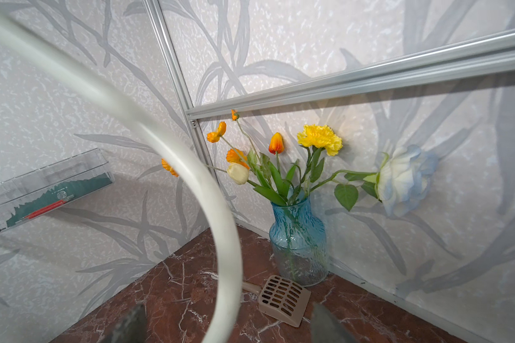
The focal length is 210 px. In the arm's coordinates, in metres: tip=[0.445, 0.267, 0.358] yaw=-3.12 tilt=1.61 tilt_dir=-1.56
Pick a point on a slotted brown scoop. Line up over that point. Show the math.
Slotted brown scoop: pixel (283, 295)
Going straight down, the gripper lands: below the image
Gap right in the image ~ 0.029 m
Gap up in the image ~ 0.272 m
Image right, in the arm's axes = (cos(yaw), sin(yaw)) = (cos(-3.12), sin(-3.12)) = (-1.000, -0.022)
Image up, in the arm's axes = (-sin(yaw), cos(yaw)) = (0.022, -1.000)
Move = gap right * image right + gap up * image up = 0.029 * (-1.000, -0.022) + 0.272 * (0.022, -1.000) = (-0.023, -0.273) m
Goal = tip + move = (0.445, 0.267) + (-0.023, -0.273) = (0.422, -0.006) m
Distance to move = sqrt((-0.023)**2 + (-0.273)**2) = 0.274 m
Lined up before the move (within 0.02 m)? 0.274 >= 0.02, so no
